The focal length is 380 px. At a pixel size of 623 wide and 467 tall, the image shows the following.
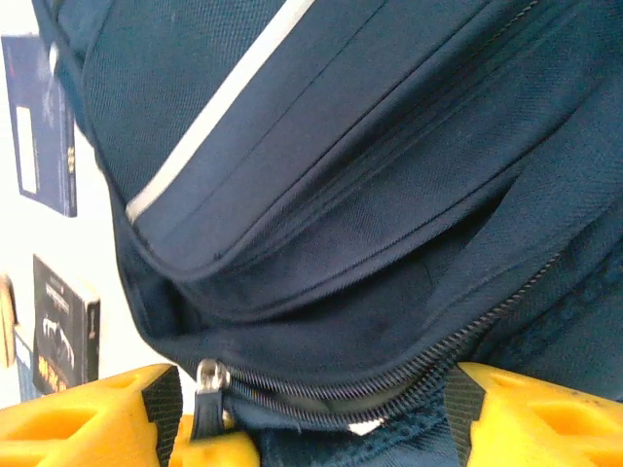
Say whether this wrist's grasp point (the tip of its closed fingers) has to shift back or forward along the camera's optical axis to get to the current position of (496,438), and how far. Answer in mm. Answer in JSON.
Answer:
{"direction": "back", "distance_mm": 24}

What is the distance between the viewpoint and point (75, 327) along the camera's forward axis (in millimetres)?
430

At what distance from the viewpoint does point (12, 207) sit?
559 millimetres

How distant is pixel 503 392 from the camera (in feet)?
0.238

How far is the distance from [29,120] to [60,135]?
92 millimetres

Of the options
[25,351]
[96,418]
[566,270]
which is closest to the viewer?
[96,418]

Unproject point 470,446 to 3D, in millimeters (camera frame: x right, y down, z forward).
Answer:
(34, 44, 81)

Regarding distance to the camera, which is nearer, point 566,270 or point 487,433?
point 487,433

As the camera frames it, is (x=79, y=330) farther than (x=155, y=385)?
Yes

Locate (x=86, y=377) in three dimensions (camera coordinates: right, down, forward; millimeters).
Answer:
(-258, 159, 433)

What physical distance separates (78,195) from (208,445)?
1.207 feet

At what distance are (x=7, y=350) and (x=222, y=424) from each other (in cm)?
65.0

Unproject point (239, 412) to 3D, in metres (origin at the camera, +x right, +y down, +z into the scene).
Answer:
(-0.026, 0.064, 0.139)

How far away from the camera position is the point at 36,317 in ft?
1.716

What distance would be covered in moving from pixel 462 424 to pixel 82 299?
0.432 meters

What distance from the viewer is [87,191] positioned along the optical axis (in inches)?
15.47

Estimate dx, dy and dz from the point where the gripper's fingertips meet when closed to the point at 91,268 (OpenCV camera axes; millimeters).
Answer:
(-240, -2, 318)

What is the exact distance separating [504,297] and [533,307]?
0.018 m

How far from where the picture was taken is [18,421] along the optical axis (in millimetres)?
65

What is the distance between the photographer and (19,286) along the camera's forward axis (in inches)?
23.12

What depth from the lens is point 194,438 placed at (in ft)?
0.445

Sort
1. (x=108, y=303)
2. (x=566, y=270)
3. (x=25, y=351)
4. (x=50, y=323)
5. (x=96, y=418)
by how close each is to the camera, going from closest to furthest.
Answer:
(x=96, y=418), (x=566, y=270), (x=108, y=303), (x=50, y=323), (x=25, y=351)

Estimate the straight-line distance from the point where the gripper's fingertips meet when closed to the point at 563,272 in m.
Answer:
0.071

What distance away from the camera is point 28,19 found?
0.429m

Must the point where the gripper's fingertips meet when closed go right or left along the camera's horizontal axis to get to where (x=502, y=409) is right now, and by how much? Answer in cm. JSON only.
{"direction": "right", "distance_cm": 3.4}

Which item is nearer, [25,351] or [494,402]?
[494,402]

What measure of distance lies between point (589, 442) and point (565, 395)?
0.014 m
